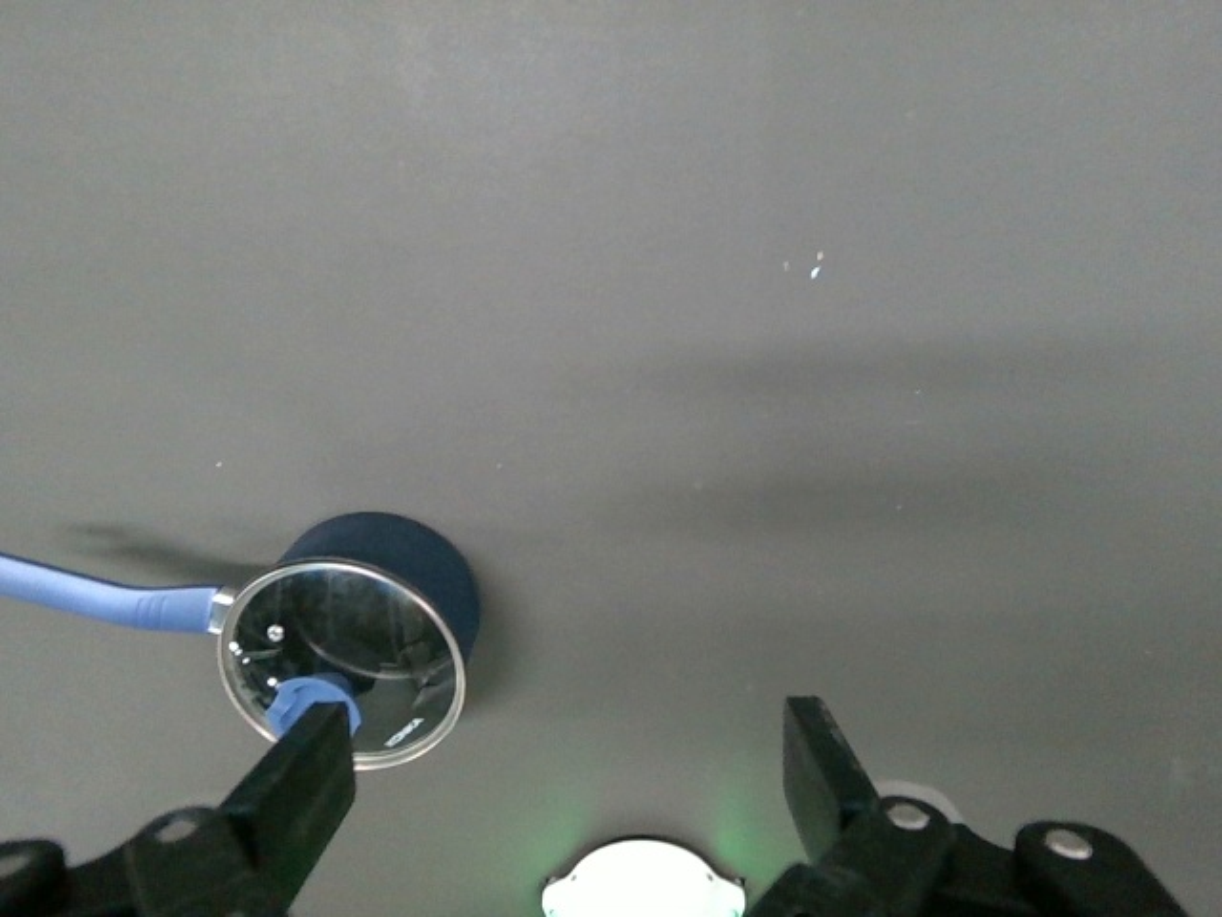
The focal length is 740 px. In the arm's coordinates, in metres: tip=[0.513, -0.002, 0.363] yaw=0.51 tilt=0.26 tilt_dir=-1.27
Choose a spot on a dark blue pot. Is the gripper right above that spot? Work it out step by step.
Dark blue pot: pixel (394, 566)
Going straight down, the gripper lands at: (629, 377)
Offset right in the picture ≈ -0.162 m
Offset up in the picture ≈ -0.119 m
Picture right, in the arm's axes = (cos(yaw), sin(yaw)) = (cos(0.51), sin(0.51)) = (0.873, 0.488)
Picture up, in the arm's axes = (-sin(yaw), cos(yaw)) = (-0.488, 0.873)
Move = offset right × picture right + offset up × picture up = -0.162 × (0.873, 0.488) + (-0.119) × (-0.488, 0.873) = (-0.083, -0.183) m
New position = tip + move = (0.513, -0.002) + (-0.083, -0.183) = (0.430, -0.185) m
Length of the move = √((-0.083)² + (-0.183)²) = 0.201 m
Lined up (within 0.02 m)? 0.201 ≥ 0.02, so no
